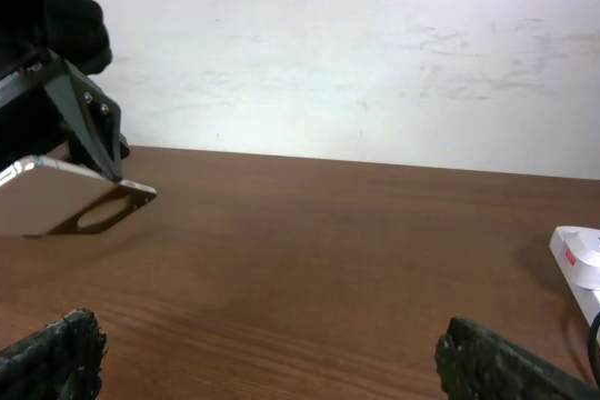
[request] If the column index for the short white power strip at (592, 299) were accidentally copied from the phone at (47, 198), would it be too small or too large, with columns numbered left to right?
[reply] too small
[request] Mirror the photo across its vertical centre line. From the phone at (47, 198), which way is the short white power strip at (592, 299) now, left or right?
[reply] left
